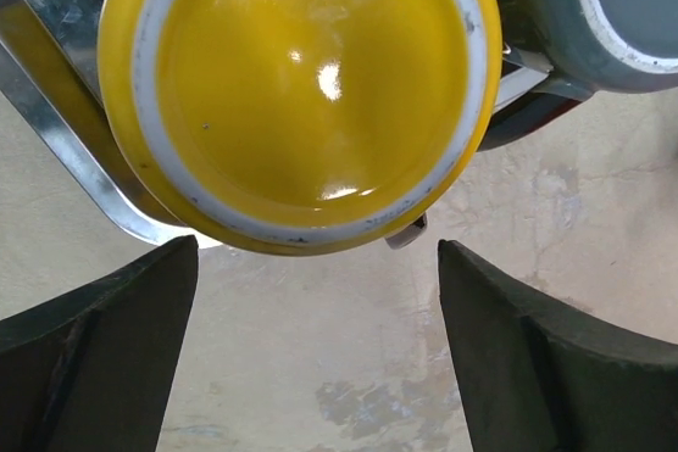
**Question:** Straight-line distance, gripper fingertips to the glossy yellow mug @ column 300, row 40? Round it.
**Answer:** Distance is 3 inches.

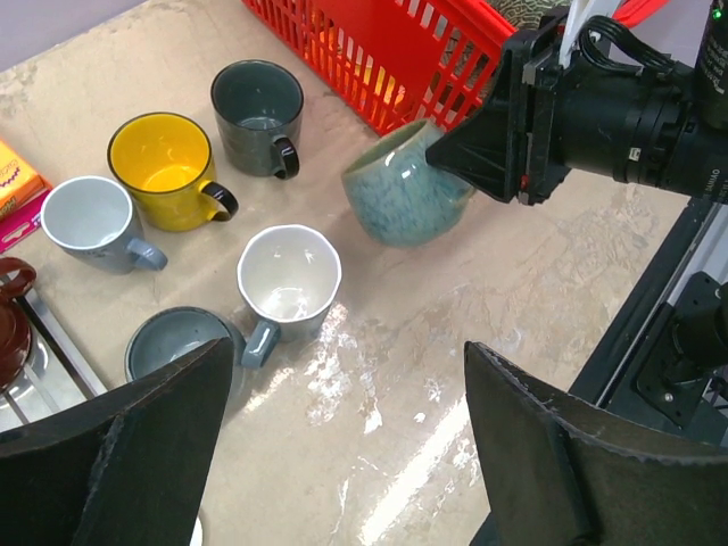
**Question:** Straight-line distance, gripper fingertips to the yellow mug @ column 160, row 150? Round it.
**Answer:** Distance is 15 inches.

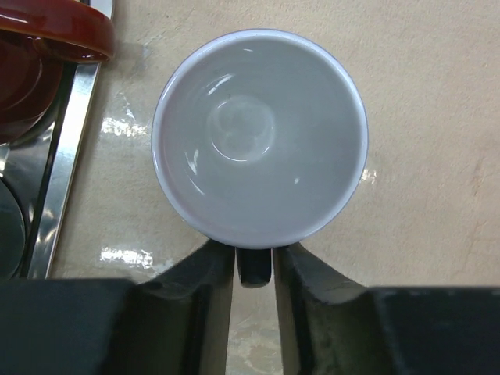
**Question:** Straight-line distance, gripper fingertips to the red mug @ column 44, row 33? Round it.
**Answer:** Distance is 5 inches.

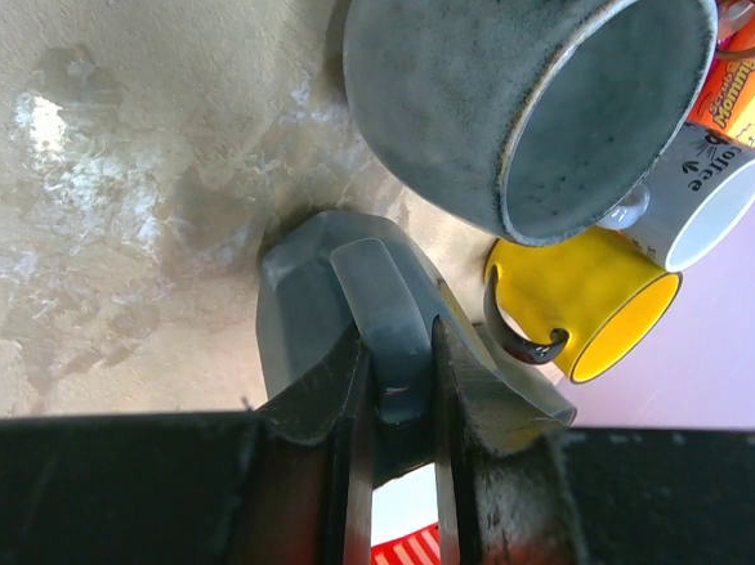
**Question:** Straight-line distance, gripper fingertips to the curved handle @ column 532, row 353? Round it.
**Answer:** Distance is 5 inches.

